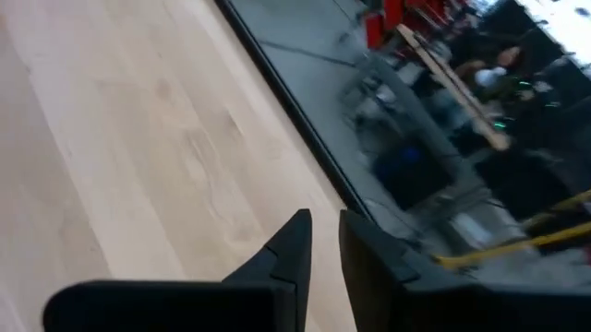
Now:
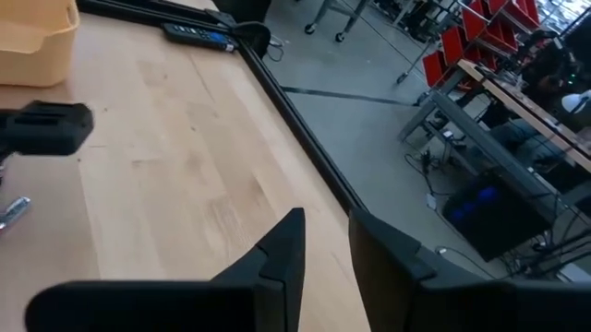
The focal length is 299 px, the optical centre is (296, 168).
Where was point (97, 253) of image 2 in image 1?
[72, 175]
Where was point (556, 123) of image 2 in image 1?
[471, 94]
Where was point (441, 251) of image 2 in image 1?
[368, 202]
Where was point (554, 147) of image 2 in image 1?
[466, 115]
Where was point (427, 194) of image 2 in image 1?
[359, 152]
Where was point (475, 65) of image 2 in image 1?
[413, 33]
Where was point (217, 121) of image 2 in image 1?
[183, 49]
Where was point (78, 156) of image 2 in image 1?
[25, 64]
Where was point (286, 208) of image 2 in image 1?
[260, 145]
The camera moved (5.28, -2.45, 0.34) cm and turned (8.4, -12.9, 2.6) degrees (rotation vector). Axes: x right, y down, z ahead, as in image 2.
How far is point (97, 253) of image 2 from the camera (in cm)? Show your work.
Match in image 1: (72, 175)
Lens distortion: small
Without the rotation = (72, 175) rotated by (-8.4, 12.9, -2.6) degrees = (162, 223)
Shift in x = 162 − 97 = 65 px
Pixels from centre = 162 − 296 = -134 px
Depth = (focal length × move right − pixels from centre × move ahead) ÷ shift = (299 × 5.28 − (-134) × 0.34) ÷ 65 = (1578.72 − (-45.56)) ÷ 65 = 1624.28 ÷ 65 = 25.0 cm
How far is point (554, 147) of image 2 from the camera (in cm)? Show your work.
Match in image 1: (466, 115)
Lens distortion: small
Without the rotation = (466, 115) rotated by (-8.4, 12.9, -2.6) degrees = (563, 144)
Shift in x = 563 − 554 = 9 px, too small to triangulate
Estimated depth ≈ 195.0 cm
